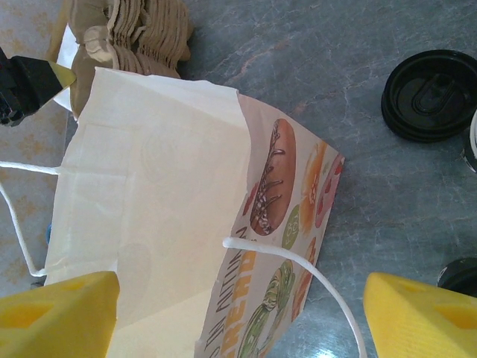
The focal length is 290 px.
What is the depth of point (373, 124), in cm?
35.2
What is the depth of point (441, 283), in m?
0.237
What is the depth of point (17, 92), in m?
0.329
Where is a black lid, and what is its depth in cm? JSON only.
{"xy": [429, 95], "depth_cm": 30.0}
